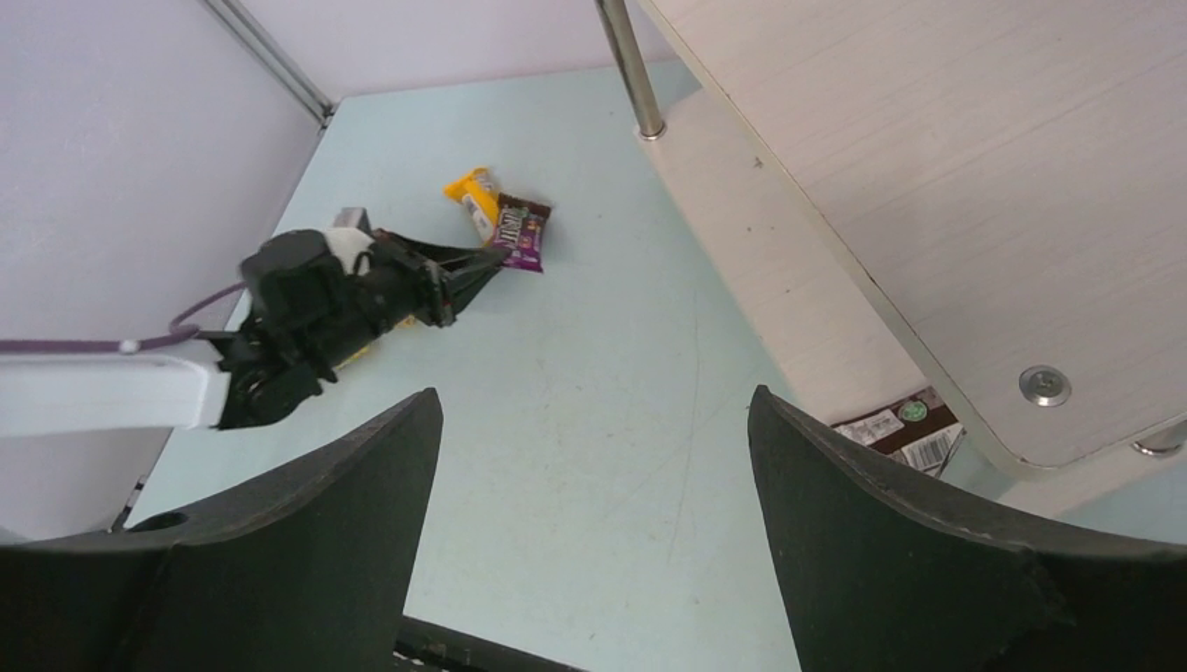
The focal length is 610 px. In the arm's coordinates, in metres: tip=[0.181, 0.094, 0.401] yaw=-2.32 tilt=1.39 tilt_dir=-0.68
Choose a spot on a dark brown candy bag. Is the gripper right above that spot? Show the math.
Dark brown candy bag: at (903, 429)
Spot straight below the gripper: (758, 574)
Error right in the image ≈ 0.118 m
Error up in the image ≈ 0.082 m
Image right, in the arm's axes = (cos(yaw), sin(yaw)) = (cos(-2.32), sin(-2.32)) = (-0.681, -0.732)
Image up, in the arm's axes = (-sin(yaw), cos(yaw)) = (0.732, -0.681)
Move = error right · image right + error up · image up = 0.118 · (-0.681, -0.732) + 0.082 · (0.732, -0.681) = (-0.020, -0.142) m
Goal = tip + move = (0.181, 0.094) + (-0.020, -0.142) = (0.161, -0.048) m
Length of the move = √((-0.020)² + (-0.142)²) = 0.143 m
Lined up (within 0.02 m)? 0.143 ≥ 0.02, so no
